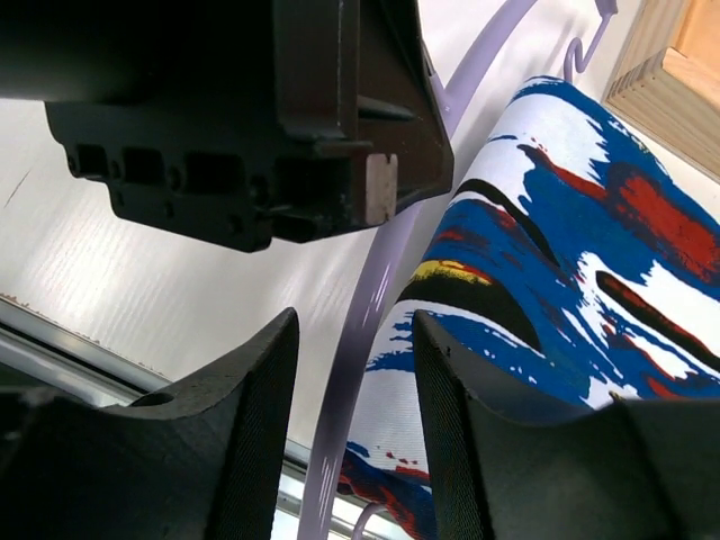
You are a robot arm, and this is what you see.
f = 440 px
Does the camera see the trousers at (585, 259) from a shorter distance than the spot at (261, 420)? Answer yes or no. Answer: no
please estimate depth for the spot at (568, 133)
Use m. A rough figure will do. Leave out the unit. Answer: 0.24
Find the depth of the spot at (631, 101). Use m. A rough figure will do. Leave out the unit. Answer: 0.31
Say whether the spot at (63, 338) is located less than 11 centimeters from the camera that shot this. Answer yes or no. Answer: no
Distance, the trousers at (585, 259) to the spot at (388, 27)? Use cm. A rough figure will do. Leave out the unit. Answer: 19
